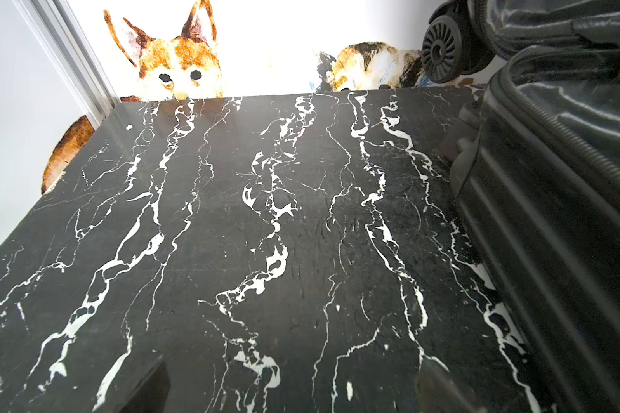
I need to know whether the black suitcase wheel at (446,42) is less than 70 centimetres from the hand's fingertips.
yes
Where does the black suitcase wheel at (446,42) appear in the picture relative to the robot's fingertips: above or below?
above
